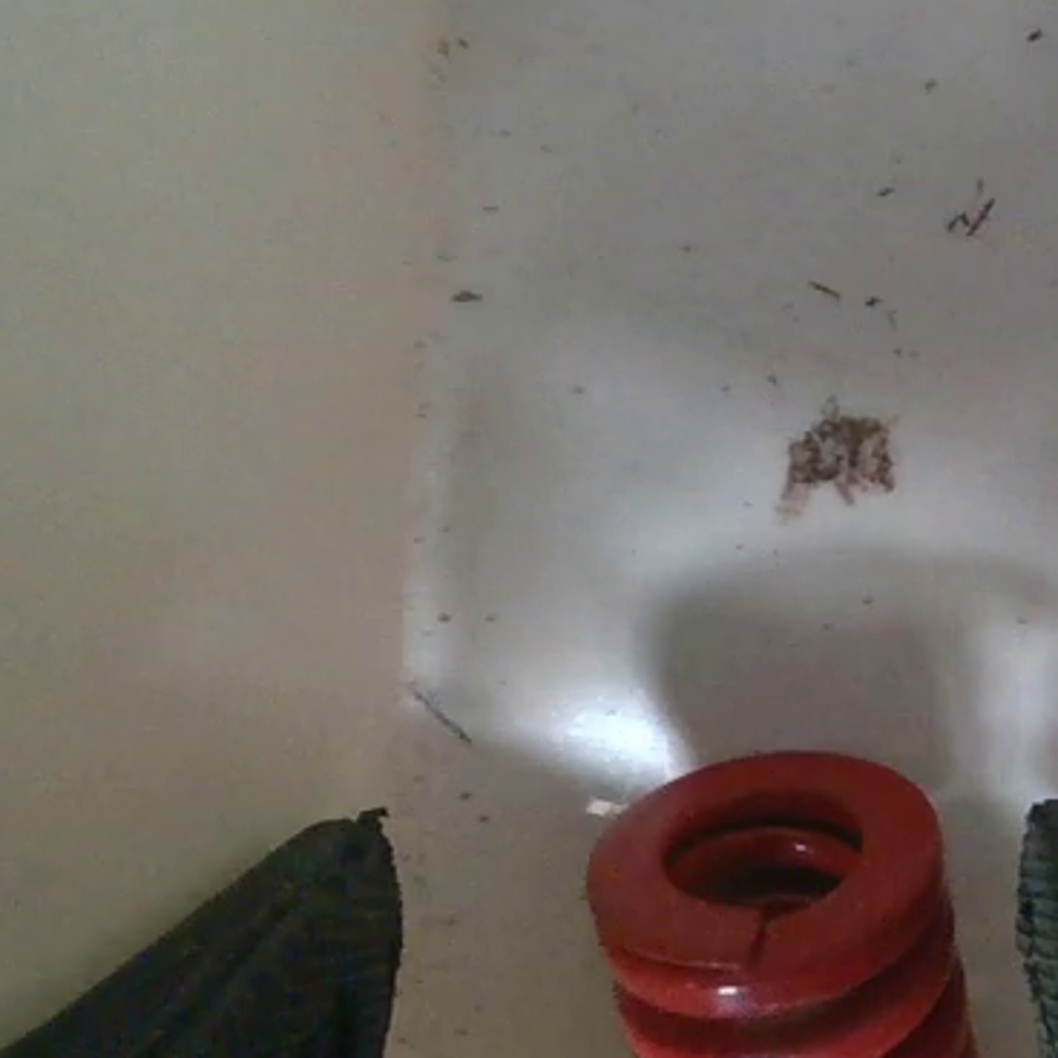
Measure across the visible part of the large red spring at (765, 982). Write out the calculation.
Actual size ≈ 2.8 cm
Edge pixels: (619, 1006), (953, 952)
Apparent size = √((953 − 619)² + (1006 − 952)²) = 338 px
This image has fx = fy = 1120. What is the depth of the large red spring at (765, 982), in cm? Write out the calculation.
Distance = focal length × actual size ÷ apparent size = 1120 × 2.8 ÷ 338 = 9.3 cm
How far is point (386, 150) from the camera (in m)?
0.10
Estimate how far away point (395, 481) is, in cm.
10.5
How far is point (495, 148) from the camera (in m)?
0.10
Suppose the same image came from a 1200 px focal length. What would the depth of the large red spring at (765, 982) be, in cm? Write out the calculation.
Distance = focal length × actual size ÷ apparent size = 1200 × 2.8 ÷ 338 = 9.9 cm
